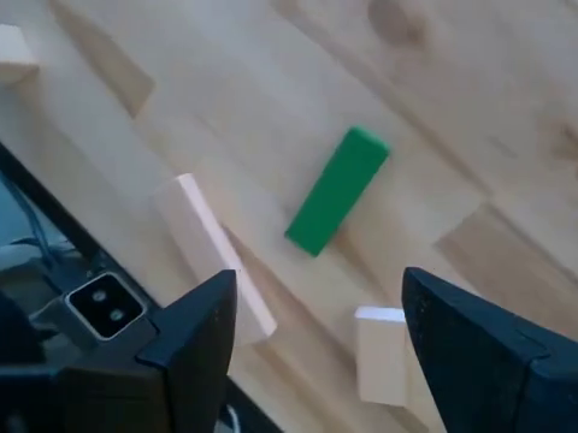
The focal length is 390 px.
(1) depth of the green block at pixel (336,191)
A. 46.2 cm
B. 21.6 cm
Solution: B
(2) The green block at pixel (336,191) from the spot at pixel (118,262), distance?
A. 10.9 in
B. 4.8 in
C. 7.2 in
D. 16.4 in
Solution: C
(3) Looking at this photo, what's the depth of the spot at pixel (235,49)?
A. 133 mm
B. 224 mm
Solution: B
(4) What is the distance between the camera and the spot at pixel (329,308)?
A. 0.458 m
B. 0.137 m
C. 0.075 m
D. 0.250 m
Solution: D
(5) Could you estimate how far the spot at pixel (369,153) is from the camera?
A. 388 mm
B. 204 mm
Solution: B
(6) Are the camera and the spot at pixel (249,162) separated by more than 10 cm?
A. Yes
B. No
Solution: A
